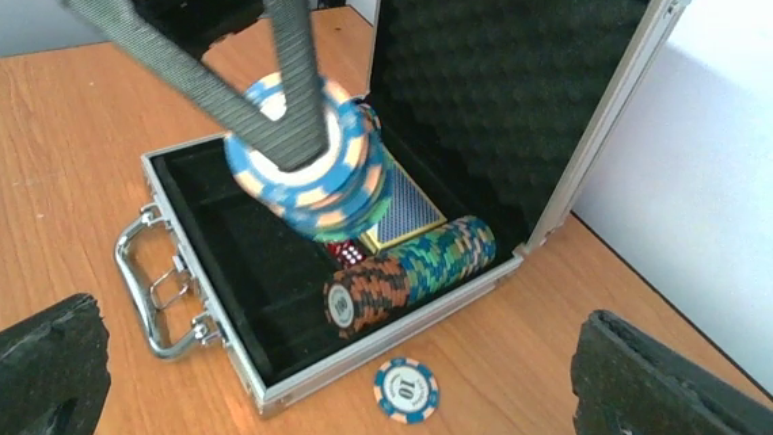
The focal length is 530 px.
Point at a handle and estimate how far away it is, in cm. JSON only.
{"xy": [168, 350], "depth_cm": 30.6}
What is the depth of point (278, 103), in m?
0.15
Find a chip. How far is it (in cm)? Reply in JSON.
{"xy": [407, 388], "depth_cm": 32.5}
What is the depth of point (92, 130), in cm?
45.2
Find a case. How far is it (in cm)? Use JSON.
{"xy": [524, 19], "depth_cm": 30.8}
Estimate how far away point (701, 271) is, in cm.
39.6
